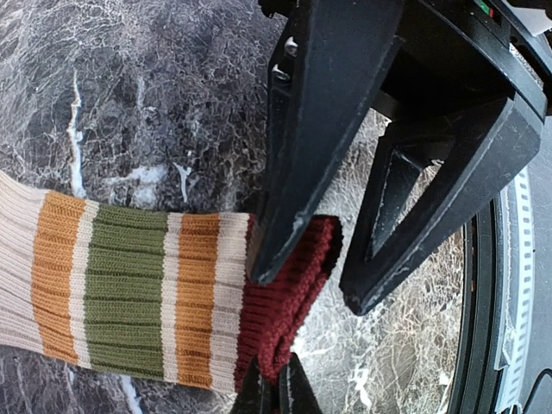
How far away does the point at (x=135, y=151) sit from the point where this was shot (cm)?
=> 11.9 centimeters
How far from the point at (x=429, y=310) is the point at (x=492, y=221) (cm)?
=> 10.0 centimeters
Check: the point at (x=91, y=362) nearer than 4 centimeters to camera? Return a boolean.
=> false
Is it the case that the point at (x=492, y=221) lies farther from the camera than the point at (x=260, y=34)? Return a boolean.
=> true
